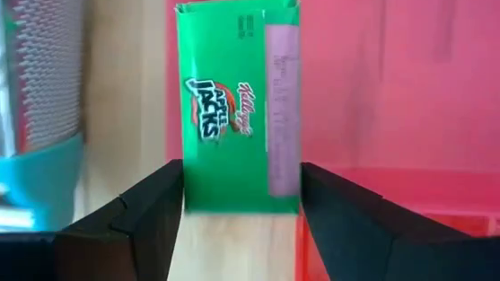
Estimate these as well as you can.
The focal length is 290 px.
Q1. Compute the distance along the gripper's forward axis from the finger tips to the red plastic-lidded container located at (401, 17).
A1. Approximately 11.4 centimetres.

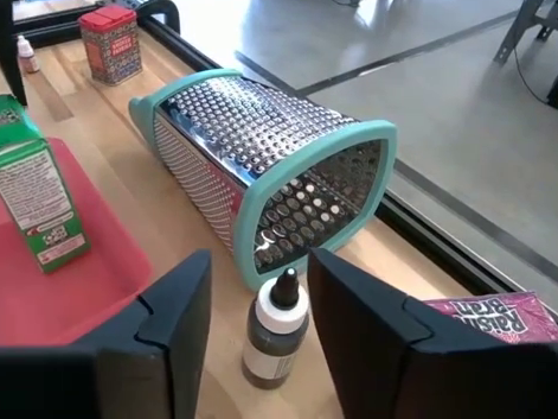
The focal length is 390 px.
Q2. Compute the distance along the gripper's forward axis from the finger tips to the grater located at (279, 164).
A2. Approximately 13.9 centimetres.

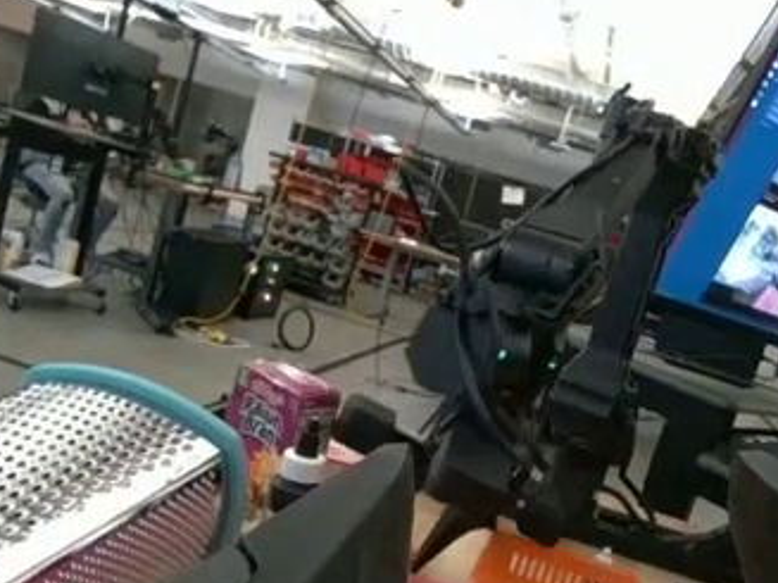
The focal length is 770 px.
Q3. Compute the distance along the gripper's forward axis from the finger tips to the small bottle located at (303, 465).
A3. Approximately 34.3 centimetres.

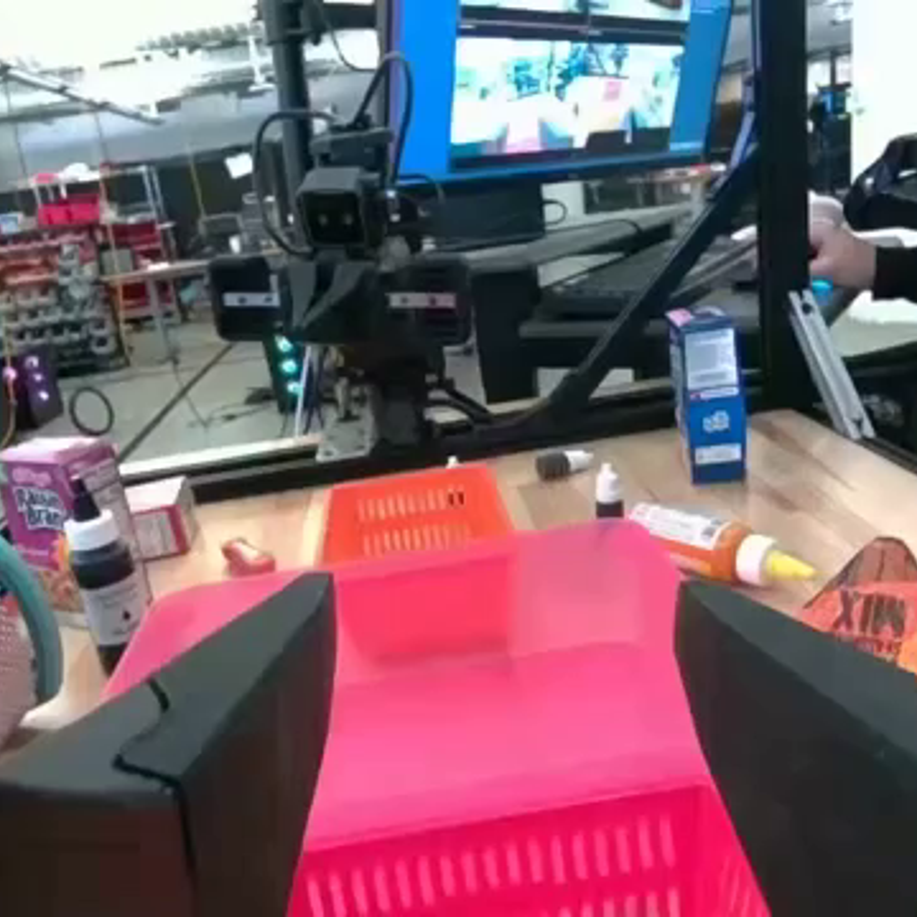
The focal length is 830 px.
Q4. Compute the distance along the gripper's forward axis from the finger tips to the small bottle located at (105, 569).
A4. Approximately 32.6 centimetres.

